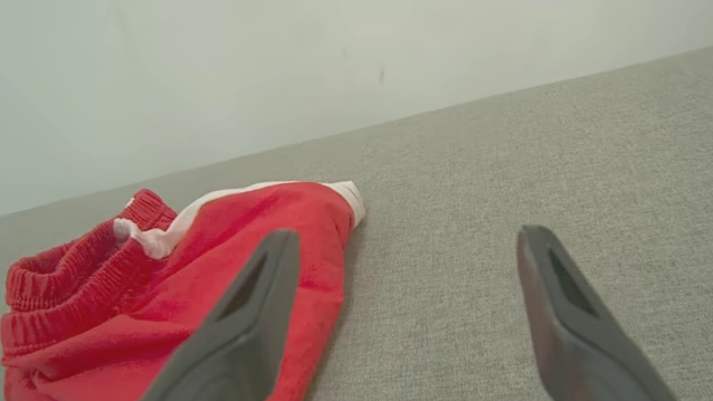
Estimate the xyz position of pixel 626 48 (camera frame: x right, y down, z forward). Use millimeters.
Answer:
(292, -166, 566)

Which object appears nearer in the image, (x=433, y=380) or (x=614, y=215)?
(x=433, y=380)

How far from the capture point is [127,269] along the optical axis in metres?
0.295

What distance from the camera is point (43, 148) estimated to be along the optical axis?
0.765 meters

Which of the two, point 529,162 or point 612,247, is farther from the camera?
point 529,162

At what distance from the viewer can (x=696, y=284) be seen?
0.209 metres

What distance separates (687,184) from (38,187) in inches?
31.61

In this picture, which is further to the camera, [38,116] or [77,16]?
[38,116]

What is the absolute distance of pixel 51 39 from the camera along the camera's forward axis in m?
0.692

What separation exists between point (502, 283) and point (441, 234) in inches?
2.17

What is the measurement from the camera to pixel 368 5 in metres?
0.601

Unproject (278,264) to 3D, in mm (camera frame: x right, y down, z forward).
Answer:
(-14, 12, 104)

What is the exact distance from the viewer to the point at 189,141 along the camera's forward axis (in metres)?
0.720

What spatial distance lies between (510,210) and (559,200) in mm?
27

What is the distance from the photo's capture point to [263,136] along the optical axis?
0.697 meters

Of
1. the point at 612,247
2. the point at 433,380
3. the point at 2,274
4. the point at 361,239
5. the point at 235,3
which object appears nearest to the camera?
the point at 433,380

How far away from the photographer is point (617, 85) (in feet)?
1.292

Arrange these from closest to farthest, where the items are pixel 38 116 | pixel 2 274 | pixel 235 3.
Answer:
pixel 2 274 → pixel 235 3 → pixel 38 116

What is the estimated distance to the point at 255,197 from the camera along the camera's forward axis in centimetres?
29.7

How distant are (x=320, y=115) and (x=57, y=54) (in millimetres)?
318

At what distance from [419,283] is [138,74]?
1.793ft

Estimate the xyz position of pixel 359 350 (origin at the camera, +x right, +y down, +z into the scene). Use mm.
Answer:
(1, 67, 245)

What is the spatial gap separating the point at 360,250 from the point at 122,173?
0.551 meters
